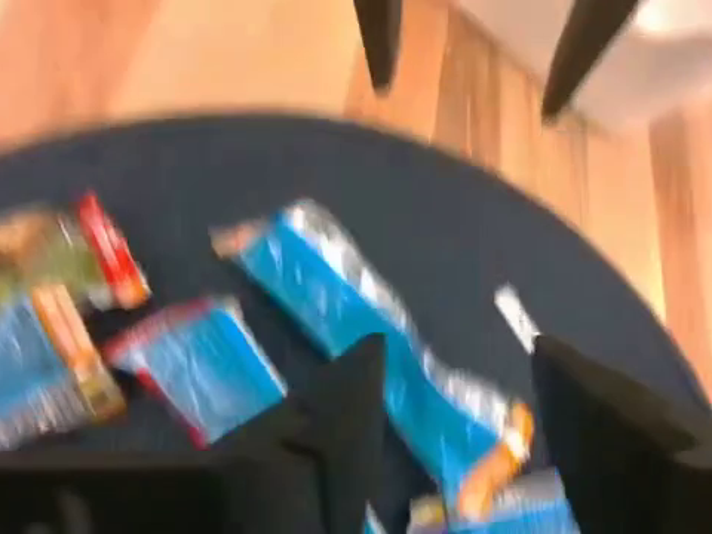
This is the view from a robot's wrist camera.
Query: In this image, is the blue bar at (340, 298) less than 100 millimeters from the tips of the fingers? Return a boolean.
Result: True
